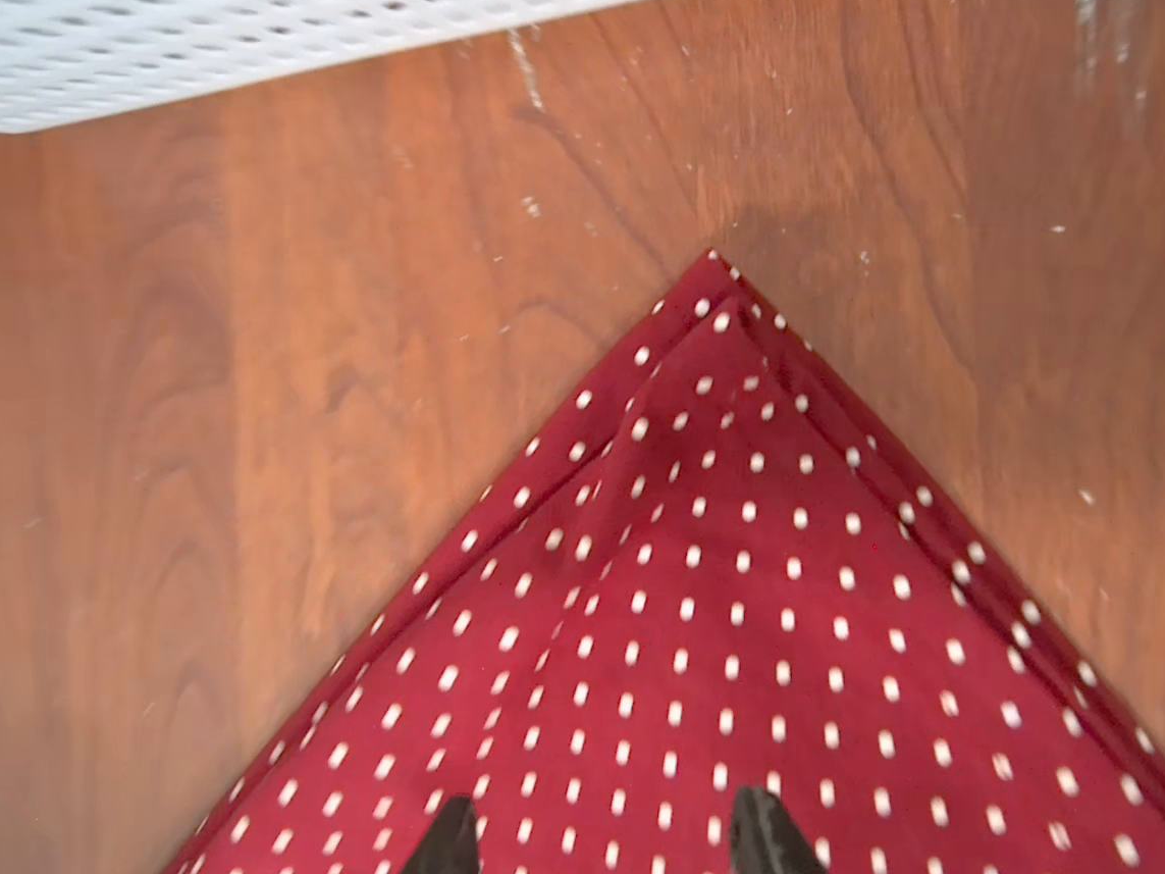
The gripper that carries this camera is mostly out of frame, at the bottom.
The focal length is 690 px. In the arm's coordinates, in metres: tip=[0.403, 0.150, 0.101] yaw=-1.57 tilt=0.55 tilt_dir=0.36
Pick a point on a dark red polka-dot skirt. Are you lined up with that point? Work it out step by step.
Dark red polka-dot skirt: at (713, 604)
Where the gripper would land: (698, 681)
Error right in the image ≈ 0.004 m
Error up in the image ≈ 0.019 m
Image right, in the arm's axes = (cos(yaw), sin(yaw)) = (cos(-1.57), sin(-1.57)) = (0.001, -1.000)
Image up, in the arm's axes = (-sin(yaw), cos(yaw)) = (1.000, 0.001)
Move = error right * image right + error up * image up = 0.004 * (0.001, -1.000) + 0.019 * (1.000, 0.001) = (0.019, -0.004) m
Goal = tip + move = (0.403, 0.150) + (0.019, -0.004) = (0.422, 0.146) m
Distance to move = sqrt(0.019^2 + (-0.004)^2) = 0.019 m
Lined up (within 0.02 m)? 0.019 < 0.02, so yes
